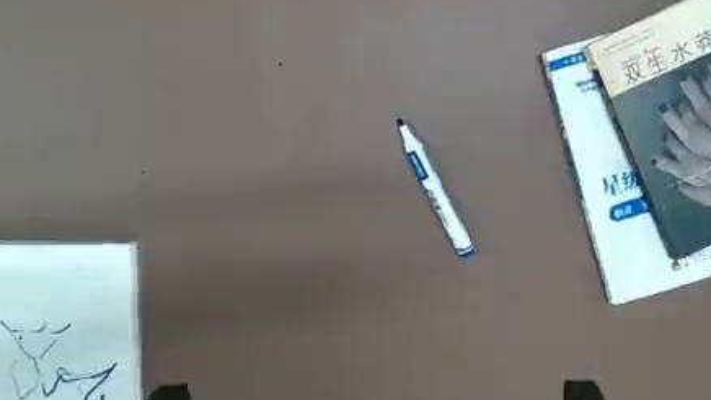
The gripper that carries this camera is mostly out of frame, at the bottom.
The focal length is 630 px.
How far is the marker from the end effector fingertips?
0.406m
